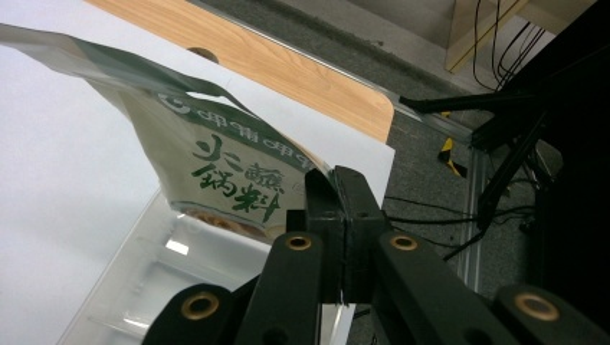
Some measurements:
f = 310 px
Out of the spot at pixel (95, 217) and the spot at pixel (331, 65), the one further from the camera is the spot at pixel (331, 65).
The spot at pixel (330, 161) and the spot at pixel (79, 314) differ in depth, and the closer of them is the spot at pixel (79, 314).
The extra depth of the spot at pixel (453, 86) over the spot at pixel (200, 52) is 99.8 centimetres.
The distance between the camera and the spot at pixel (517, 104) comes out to 102.3 centimetres.
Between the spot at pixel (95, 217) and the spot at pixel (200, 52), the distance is 22.3 centimetres.
